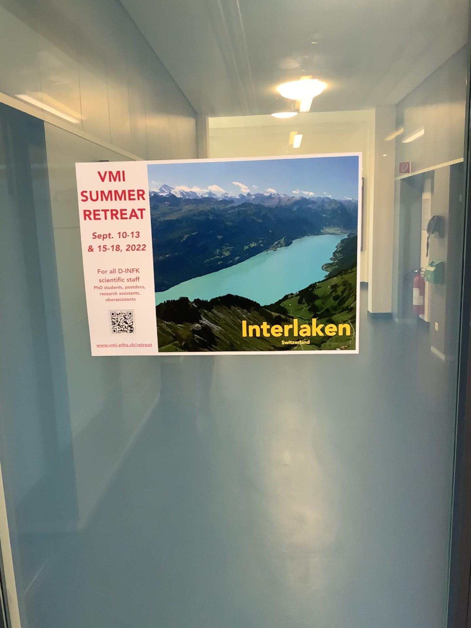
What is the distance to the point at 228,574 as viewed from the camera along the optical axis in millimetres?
2408

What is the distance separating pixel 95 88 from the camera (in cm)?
316

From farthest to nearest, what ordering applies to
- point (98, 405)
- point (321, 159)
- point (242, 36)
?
1. point (242, 36)
2. point (98, 405)
3. point (321, 159)

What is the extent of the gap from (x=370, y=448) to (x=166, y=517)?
59.1 inches

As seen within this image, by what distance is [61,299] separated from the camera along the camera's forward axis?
2570mm

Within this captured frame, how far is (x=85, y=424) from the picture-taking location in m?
2.91

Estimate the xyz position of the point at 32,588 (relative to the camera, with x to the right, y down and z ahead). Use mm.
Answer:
(-900, 1252, 2324)

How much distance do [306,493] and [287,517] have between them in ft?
0.95

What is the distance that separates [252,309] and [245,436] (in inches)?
128

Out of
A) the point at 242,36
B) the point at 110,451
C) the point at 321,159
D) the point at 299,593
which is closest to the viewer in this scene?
the point at 321,159

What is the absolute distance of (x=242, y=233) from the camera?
0.78m

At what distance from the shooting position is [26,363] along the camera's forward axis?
2.65 m

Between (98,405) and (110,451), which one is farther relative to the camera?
(110,451)

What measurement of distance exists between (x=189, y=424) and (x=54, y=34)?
2.82m

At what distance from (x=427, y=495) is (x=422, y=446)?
62 centimetres

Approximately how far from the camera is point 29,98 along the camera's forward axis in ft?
7.57

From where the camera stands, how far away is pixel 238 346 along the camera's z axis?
0.81 m

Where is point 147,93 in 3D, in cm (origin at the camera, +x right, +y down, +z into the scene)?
(-76, -187, 457)

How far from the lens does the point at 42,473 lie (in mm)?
2734

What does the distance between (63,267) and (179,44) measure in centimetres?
294

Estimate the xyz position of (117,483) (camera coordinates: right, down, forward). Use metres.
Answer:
(-0.73, 1.10, 3.26)

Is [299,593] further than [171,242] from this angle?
Yes

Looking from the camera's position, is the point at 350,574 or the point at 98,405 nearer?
the point at 350,574
